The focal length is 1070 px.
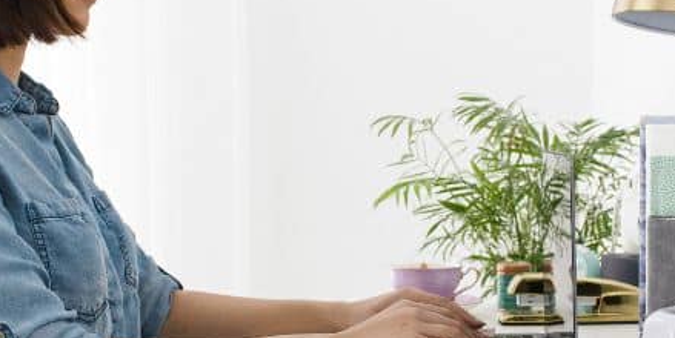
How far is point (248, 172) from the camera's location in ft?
10.3

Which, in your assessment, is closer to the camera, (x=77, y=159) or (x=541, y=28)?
(x=77, y=159)

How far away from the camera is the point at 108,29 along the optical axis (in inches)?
87.4

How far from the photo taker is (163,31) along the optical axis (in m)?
2.53

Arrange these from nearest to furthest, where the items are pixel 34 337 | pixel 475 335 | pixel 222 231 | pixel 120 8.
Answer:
pixel 34 337
pixel 475 335
pixel 120 8
pixel 222 231

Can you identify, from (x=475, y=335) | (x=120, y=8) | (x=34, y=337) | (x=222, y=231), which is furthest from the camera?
(x=222, y=231)

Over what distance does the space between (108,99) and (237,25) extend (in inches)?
35.9

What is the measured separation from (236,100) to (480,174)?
58.6 inches

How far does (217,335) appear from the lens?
134cm

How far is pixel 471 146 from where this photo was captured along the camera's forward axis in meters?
3.10

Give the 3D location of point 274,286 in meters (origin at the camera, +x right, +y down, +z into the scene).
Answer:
(-0.19, 0.35, 3.17)

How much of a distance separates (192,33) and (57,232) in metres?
1.89

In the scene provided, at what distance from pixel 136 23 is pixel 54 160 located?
1.30 m

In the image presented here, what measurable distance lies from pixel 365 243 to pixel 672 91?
4.19ft

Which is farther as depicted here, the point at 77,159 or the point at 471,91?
the point at 471,91

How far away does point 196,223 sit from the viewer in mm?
2766

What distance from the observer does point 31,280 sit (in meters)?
0.86

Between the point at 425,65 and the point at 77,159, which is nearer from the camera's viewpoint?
the point at 77,159

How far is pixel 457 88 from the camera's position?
312 cm

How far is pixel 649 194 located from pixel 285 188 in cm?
230

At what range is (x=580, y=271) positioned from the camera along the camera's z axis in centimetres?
179

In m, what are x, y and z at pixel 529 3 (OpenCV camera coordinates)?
(0.56, -0.48, 3.12)

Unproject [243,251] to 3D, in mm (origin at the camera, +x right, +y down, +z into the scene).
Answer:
(-273, 239, 3115)
